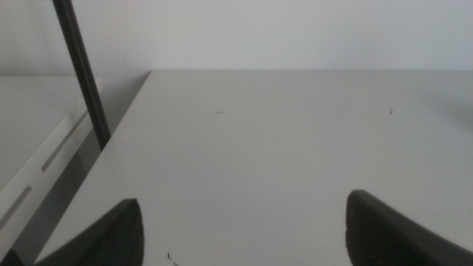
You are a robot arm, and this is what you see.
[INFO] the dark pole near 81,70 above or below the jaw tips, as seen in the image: above
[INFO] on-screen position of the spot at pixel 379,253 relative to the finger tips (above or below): below
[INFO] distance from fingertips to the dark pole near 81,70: 14.6 inches
